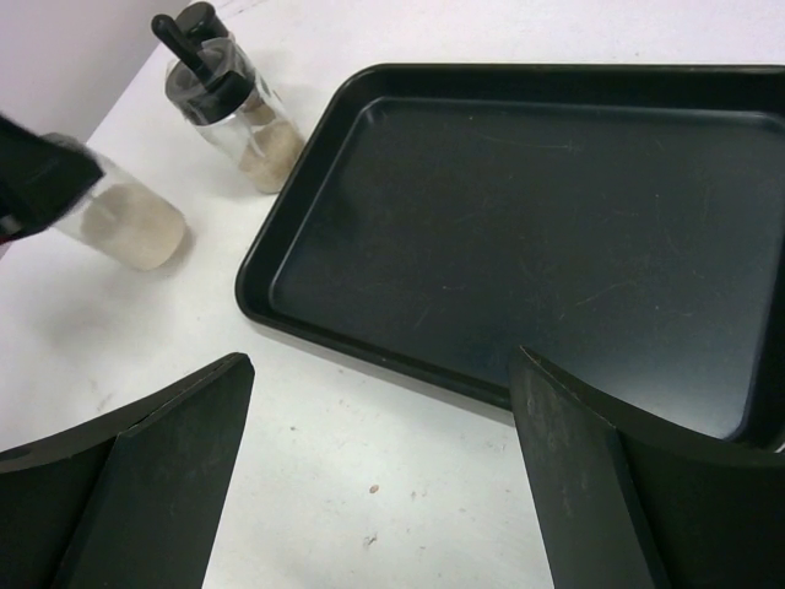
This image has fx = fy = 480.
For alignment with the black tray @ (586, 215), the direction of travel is right.
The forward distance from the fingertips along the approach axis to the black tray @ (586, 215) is 6.1 in.
